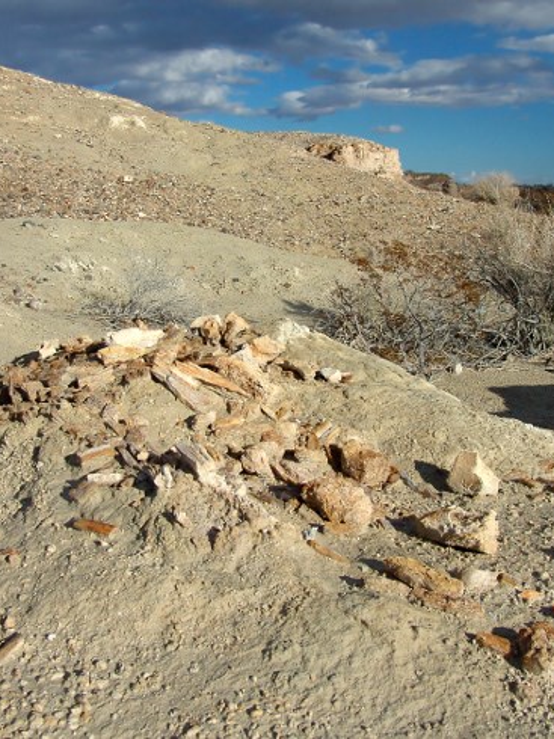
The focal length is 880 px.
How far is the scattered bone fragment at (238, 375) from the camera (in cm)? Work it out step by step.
Endpoints: (216, 356), (278, 397)
True size ≈ 40.3 cm
Apparent size = sqrt((278 - 216)^2 + (397 - 356)^2) = 74 px
Depth = focal length * true size / apparent size = 880 * 40.3 / 74 = 479.2 cm
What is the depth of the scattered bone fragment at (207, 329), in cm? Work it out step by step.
Endpoints: (189, 327), (225, 327)
True size ≈ 21.8 cm
Apparent size = 225 - 189 = 36 px
Depth = focal length * true size / apparent size = 880 * 21.8 / 36 = 532.9 cm
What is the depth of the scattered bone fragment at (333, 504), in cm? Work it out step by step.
Endpoints: (305, 484), (374, 518)
True size ≈ 32.7 cm
Apparent size = sqrt((374 - 305)^2 + (518 - 484)^2) = 77 px
Depth = focal length * true size / apparent size = 880 * 32.7 / 77 = 373.7 cm
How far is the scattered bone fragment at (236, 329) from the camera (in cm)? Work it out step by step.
Endpoints: (234, 312), (234, 350)
True size ≈ 23.2 cm
Apparent size = 350 - 312 = 38 px
Depth = focal length * true size / apparent size = 880 * 23.2 / 38 = 537.3 cm
